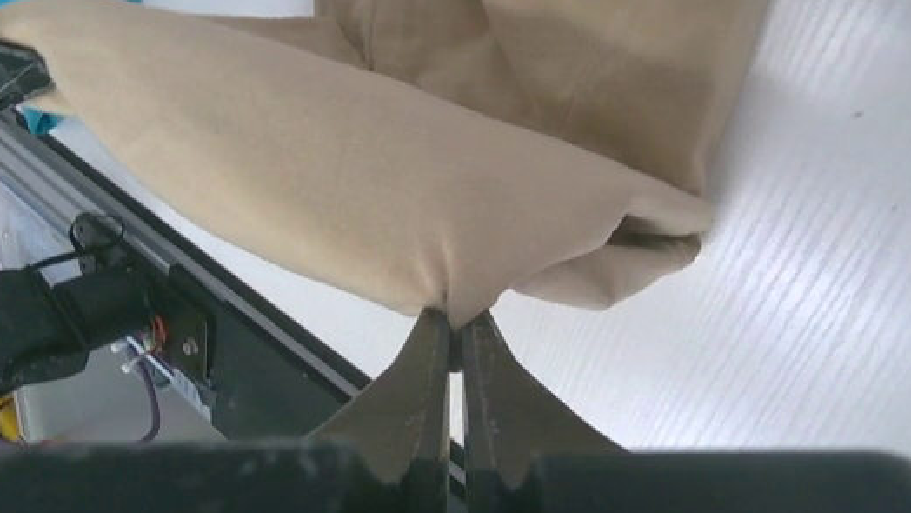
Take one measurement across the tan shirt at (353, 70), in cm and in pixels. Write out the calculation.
Physical span ≈ 24.5 cm
Edge pixels: (51, 70), (746, 70)
Span in the image = 746 - 51 = 695 px
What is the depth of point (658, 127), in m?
0.269
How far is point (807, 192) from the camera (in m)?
0.252
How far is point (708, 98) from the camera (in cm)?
25.5
